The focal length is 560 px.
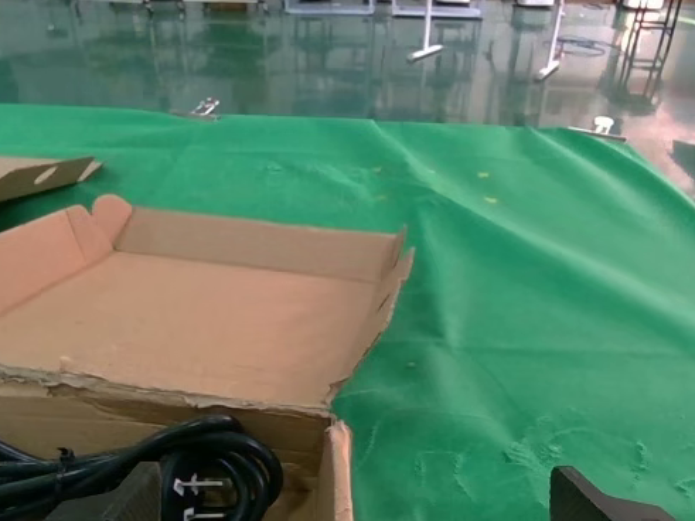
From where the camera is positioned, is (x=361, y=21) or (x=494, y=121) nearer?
(x=494, y=121)

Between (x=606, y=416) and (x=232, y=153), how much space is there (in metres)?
0.46

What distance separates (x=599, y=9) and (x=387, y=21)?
6.111 ft

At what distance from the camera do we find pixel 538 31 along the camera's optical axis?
3.97 meters

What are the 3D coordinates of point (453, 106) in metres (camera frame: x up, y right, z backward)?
(0.796, 0.548, -2.868)

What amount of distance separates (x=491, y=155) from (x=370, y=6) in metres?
4.08

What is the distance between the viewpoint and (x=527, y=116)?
279.1 centimetres

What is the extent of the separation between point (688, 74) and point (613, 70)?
435mm

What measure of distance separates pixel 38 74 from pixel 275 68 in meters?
1.49

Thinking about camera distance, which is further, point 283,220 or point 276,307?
point 283,220

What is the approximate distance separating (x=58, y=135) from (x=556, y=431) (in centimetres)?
63.9

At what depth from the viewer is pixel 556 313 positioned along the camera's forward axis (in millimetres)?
389

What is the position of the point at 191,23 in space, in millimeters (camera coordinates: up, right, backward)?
(1863, -1224, -4285)

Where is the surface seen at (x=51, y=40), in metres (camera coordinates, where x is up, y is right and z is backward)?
(1.625, -2.183, -3.992)

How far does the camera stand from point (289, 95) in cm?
304.0

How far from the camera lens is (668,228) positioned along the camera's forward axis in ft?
1.61

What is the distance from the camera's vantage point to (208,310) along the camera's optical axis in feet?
1.21

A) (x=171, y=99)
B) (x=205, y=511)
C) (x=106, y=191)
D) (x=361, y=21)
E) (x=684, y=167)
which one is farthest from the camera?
(x=361, y=21)

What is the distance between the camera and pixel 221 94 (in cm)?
308.0

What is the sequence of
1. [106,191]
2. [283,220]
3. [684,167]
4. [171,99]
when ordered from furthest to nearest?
[171,99] → [684,167] → [106,191] → [283,220]

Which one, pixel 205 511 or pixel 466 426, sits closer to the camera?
pixel 205 511

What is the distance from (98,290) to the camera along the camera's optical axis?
38.3 centimetres

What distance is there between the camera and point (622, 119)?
277.8 cm
